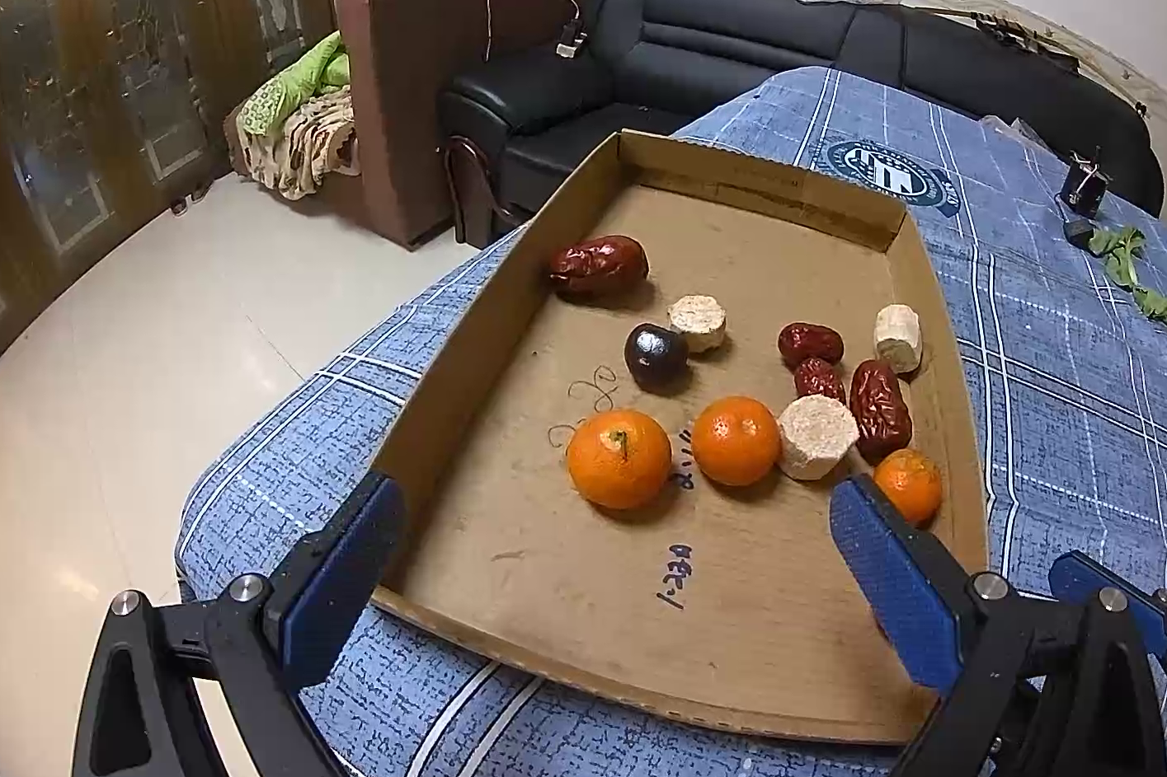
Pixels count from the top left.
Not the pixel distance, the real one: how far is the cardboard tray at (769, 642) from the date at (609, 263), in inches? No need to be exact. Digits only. 7
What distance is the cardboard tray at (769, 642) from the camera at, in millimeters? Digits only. 139
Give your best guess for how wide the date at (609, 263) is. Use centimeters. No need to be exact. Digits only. 3
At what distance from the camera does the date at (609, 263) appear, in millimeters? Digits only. 233
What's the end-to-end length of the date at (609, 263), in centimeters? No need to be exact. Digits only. 5
